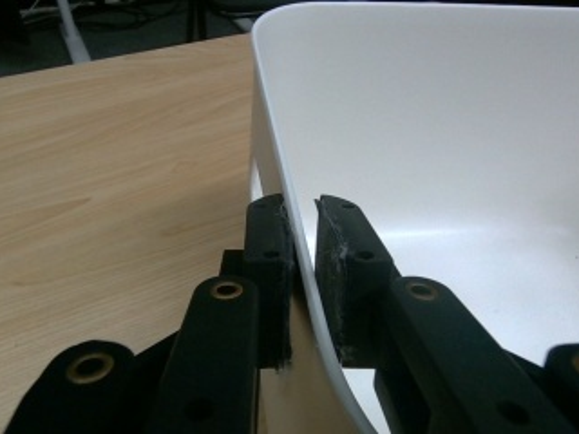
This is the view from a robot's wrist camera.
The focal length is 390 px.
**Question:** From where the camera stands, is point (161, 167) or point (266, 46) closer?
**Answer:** Point (266, 46)

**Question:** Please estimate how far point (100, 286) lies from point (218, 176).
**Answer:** 119 mm

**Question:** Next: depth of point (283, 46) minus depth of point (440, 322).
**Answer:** 122 mm

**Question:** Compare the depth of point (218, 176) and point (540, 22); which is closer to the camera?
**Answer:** Point (540, 22)

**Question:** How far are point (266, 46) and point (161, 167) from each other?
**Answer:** 154 mm

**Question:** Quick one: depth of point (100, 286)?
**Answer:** 228 mm

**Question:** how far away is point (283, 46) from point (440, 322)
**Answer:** 160 mm

